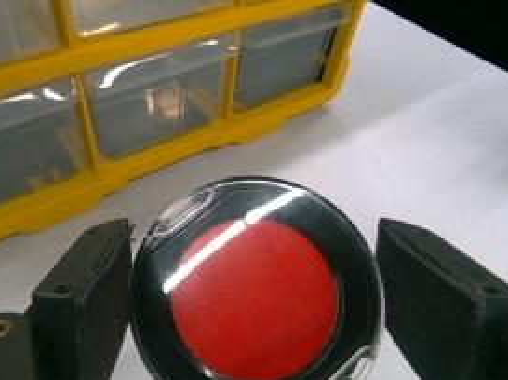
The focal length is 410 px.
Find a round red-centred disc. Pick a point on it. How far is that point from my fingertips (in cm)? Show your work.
Where the fingertips would meet: at (245, 250), depth ≈ 11.4 cm
Round red-centred disc: at (255, 304), depth ≈ 8.3 cm
Ahead = object depth - fingertip depth = 8.3 - 11.4 = -3.1 cm
Right of the fingertips ≈ 0.0 cm
Down from the fingertips ≈ 0.9 cm
Straight-line distance = √(ahead² + right² + down²) = √((-3.1)² + 0.0² + 0.9²) = 3.2 cm
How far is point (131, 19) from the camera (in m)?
0.241
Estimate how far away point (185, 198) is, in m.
0.090
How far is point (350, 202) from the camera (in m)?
0.337
